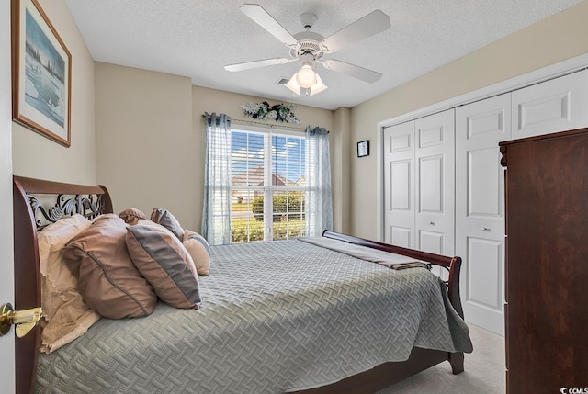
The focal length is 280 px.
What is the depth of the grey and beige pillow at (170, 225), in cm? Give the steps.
Edge pixels: (152, 210), (184, 233)
Real span ≈ 28.6 cm
Span in pixels = √((184 − 152)² + (233 − 210)²) = 39 px
Depth = focal length × real span ÷ span in pixels = 280 × 28.6 ÷ 39 = 205.3 cm
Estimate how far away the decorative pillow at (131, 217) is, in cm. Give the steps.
Edge pixels: (118, 216), (146, 216)
Real span ≈ 18.6 cm
Span in pixels = 146 − 118 = 28 px
Depth = focal length × real span ÷ span in pixels = 280 × 18.6 ÷ 28 = 186.0 cm
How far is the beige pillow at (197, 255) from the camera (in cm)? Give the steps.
Edge pixels: (185, 229), (208, 275)
Real span ≈ 32.1 cm
Span in pixels = √((208 − 185)² + (275 − 229)²) = 51 px
Depth = focal length × real span ÷ span in pixels = 280 × 32.1 ÷ 51 = 176.2 cm
